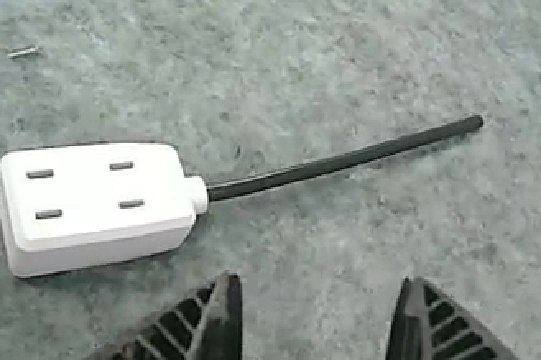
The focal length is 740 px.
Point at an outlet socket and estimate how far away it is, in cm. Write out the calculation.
Pixel: (89, 206)
Endpoints: (0, 217), (205, 184)
Apparent size = √((205 - 0)² + (217 - 184)²) = 208 px
Real size ≈ 5.8 cm
Distance from the camera = focal length · real size / apparent size = 740 · 5.8 / 208 = 20.6 cm
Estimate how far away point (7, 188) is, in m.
0.194
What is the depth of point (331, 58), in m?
0.289
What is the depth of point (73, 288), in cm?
20.6
